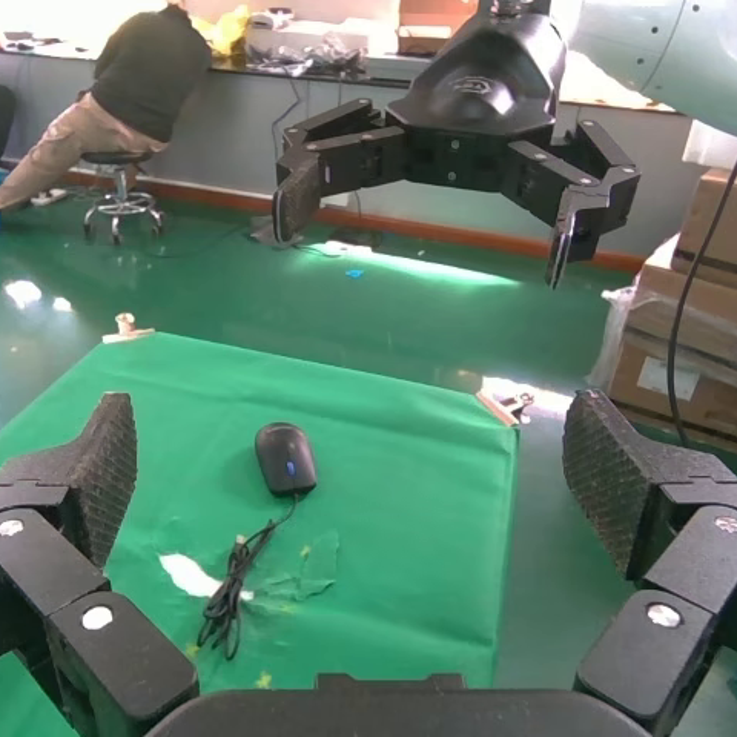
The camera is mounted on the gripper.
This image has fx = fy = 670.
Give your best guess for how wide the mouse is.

~5.7 cm

